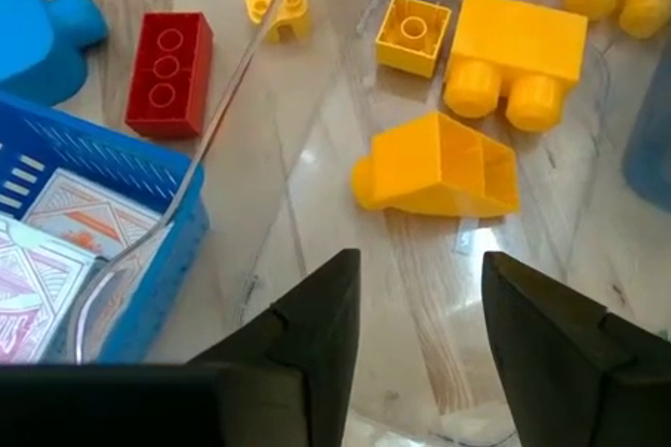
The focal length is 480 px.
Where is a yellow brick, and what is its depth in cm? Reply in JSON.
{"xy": [409, 42], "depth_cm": 24.9}
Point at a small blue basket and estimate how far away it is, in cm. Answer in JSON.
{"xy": [0, 141], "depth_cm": 21.7}
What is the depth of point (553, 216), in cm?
24.7
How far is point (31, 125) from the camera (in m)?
0.21
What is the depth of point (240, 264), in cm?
23.8
